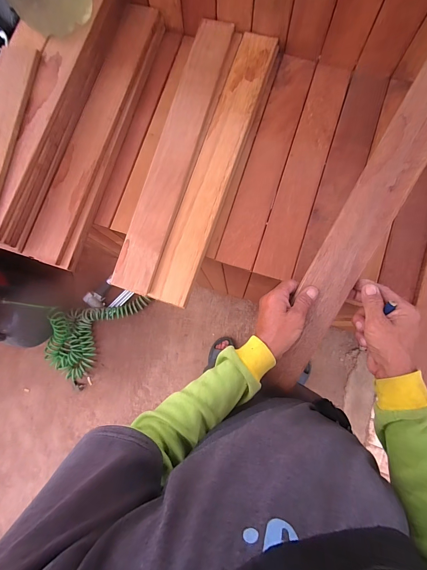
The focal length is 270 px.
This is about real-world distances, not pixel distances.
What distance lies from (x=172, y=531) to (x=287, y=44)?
705 mm

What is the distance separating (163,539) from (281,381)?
28.6 cm

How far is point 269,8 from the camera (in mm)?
469

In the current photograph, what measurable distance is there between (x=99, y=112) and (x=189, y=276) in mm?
343

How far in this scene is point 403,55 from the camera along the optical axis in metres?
0.466

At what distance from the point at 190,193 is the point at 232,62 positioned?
10.19 inches

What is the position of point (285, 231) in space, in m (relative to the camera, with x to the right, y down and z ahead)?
(0.125, -0.092, 0.477)

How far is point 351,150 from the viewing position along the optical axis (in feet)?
1.590

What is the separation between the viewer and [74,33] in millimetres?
464

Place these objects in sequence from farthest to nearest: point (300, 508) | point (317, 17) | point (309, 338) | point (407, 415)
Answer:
1. point (317, 17)
2. point (309, 338)
3. point (407, 415)
4. point (300, 508)

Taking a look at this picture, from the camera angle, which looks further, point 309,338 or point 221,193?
point 221,193

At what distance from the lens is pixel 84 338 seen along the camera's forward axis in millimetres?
1321

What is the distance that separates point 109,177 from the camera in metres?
0.510

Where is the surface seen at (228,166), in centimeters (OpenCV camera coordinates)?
(2.6, -20.4, 47.5)

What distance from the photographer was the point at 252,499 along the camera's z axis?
19.9cm

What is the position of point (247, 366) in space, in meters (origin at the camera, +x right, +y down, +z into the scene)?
(0.043, 0.101, 0.344)

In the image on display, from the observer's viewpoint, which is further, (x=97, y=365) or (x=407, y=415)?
(x=97, y=365)

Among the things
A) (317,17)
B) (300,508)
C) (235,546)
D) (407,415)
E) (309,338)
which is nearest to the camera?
(235,546)

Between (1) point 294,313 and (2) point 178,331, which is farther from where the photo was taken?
(2) point 178,331

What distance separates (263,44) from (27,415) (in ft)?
5.465

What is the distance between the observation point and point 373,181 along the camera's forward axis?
36.8cm

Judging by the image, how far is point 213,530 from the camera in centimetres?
17.2

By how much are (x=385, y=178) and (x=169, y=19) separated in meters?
0.508
